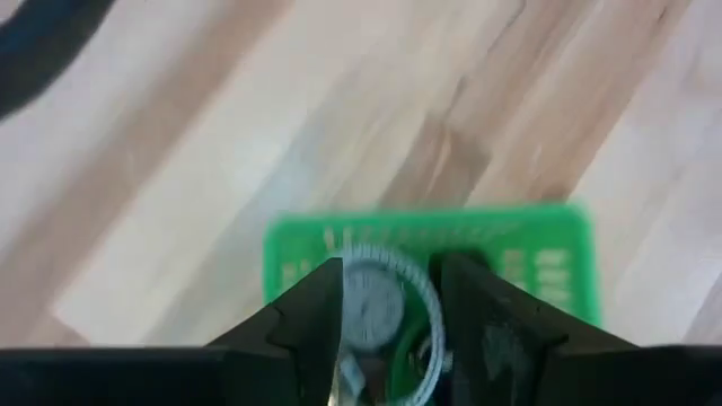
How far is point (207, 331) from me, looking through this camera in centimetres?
16.9

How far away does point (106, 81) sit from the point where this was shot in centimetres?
17.6

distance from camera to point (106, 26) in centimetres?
17.8

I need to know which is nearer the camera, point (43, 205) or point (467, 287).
point (467, 287)

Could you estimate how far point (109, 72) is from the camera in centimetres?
17.6

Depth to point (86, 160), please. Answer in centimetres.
17.2

